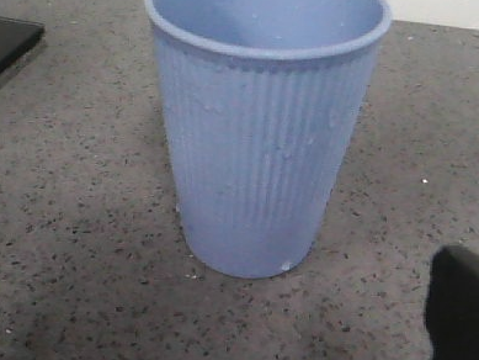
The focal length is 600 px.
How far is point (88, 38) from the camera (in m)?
0.417
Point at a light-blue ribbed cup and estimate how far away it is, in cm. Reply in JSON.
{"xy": [282, 21], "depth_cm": 23.4}
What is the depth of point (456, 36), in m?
0.434
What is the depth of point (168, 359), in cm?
20.9
